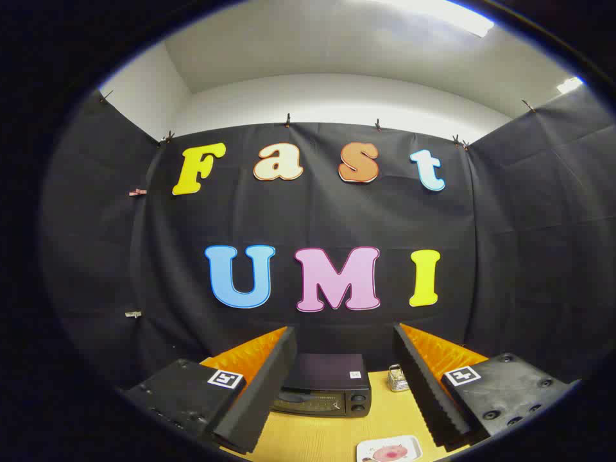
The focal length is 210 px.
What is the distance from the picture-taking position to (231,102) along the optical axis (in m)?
1.087

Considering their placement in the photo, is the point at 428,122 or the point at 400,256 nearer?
the point at 400,256

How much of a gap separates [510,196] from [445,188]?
0.412 metres

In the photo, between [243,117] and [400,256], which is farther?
[243,117]

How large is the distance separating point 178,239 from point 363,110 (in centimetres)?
132.3

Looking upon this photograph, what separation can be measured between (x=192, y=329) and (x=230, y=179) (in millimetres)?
847

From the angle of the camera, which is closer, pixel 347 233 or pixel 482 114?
pixel 347 233

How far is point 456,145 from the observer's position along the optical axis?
3.027 ft

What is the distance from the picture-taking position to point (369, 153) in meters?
0.906

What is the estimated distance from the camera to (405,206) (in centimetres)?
85.8

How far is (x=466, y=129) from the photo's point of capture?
1032 mm

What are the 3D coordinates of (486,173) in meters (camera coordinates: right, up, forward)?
(1.020, 0.407, 0.824)

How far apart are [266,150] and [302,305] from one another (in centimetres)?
81.7

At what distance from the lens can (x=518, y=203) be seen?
2.079 ft

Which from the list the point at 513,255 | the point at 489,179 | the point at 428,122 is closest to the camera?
the point at 513,255

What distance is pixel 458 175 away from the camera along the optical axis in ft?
2.898

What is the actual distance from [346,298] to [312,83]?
1.588m

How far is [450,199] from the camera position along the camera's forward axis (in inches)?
33.87

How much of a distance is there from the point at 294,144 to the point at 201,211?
565mm

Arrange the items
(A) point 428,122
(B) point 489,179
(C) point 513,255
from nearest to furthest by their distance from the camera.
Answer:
(C) point 513,255 → (B) point 489,179 → (A) point 428,122

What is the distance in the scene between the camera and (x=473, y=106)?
3.656 feet

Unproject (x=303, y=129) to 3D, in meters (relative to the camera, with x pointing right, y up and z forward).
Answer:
(-0.045, 0.590, 0.934)

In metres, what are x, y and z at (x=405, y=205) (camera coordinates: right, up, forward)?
(0.439, 0.139, 0.859)
